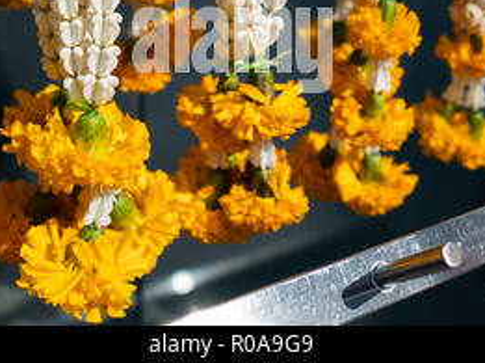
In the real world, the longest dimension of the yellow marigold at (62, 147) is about 66 mm.
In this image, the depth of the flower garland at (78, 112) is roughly 533 mm.
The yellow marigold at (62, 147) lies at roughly 517 mm from the camera.
